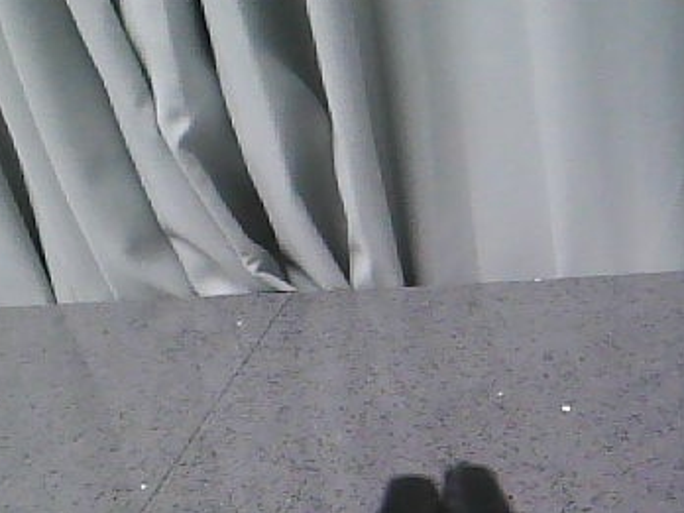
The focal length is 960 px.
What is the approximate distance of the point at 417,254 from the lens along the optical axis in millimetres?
713

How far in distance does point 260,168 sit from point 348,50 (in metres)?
0.11

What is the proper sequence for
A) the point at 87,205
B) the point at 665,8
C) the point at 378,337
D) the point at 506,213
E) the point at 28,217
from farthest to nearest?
the point at 28,217 → the point at 87,205 → the point at 506,213 → the point at 378,337 → the point at 665,8

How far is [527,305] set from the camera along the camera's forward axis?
0.64 m

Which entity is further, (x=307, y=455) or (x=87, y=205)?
(x=87, y=205)

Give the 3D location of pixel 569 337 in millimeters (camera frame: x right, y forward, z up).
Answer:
(141, 589, -50)

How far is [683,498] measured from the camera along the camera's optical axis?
0.43 metres

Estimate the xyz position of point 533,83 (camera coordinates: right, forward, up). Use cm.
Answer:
(12.6, 62.7, 11.4)

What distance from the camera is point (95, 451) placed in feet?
1.90

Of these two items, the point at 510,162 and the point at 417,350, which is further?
the point at 510,162

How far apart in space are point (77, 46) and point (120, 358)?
0.22m

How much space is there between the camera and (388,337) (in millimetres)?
636

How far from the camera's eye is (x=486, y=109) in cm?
65.5

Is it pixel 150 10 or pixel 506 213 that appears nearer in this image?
pixel 150 10

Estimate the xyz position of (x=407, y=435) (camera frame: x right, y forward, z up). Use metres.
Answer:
(0.036, 0.527, -0.099)

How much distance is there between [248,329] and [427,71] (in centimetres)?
21.9

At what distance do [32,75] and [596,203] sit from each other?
39.5 centimetres

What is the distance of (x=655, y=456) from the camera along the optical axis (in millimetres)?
465

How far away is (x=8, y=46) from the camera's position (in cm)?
69.0

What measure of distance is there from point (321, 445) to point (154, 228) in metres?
0.28

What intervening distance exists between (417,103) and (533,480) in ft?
0.99

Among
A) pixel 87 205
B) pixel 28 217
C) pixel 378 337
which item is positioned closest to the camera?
pixel 378 337

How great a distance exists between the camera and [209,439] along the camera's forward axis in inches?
22.29
